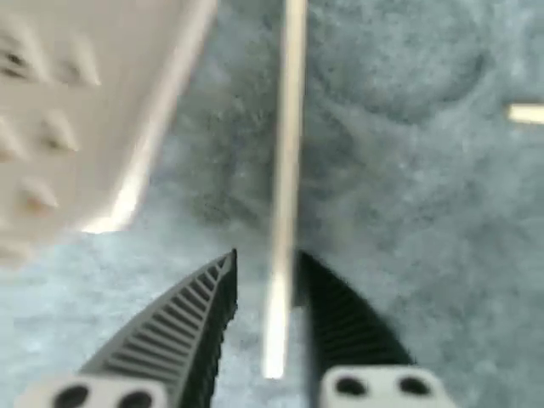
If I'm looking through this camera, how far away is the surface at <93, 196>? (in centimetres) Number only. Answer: 10.9
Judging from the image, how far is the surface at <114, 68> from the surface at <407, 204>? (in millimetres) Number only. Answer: 85
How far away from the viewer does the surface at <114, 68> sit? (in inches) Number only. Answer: 3.5
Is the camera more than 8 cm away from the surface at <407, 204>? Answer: Yes.
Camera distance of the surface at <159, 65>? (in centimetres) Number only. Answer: 10.4
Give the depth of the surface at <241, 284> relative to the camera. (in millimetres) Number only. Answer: 127
